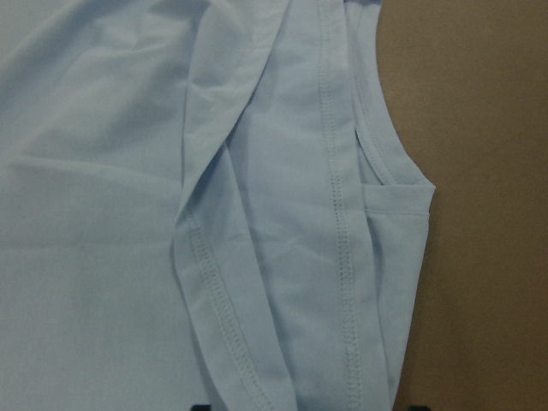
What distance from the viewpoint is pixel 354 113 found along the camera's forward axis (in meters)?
0.260

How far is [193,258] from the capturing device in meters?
0.218

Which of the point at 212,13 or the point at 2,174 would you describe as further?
the point at 212,13

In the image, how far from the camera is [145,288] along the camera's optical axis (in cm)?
21.2

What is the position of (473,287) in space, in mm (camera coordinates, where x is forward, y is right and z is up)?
(211, 106, -44)

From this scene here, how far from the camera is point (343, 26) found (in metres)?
0.289

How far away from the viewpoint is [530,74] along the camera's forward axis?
0.890 ft

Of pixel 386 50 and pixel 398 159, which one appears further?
pixel 386 50

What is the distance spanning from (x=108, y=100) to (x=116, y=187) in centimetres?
6.6

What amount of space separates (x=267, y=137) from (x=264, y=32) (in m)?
0.092

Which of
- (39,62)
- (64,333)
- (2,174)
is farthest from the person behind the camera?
(39,62)

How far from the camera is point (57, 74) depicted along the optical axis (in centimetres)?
27.2

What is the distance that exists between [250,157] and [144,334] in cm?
11.6

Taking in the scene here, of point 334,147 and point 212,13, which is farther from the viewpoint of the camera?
point 212,13

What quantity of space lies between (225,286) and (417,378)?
4.17 inches

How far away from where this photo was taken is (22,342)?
0.201 metres

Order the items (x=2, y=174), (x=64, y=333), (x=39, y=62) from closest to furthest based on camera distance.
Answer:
(x=64, y=333)
(x=2, y=174)
(x=39, y=62)

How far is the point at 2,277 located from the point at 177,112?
13.9 centimetres

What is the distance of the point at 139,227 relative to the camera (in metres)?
0.226

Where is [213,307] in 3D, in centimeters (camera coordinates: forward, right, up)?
(20.7, -3.2, -5.4)

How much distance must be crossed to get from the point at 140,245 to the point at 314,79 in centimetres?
15.6

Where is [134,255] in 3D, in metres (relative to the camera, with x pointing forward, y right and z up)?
(0.219, -0.078, -0.028)

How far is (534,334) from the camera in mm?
200
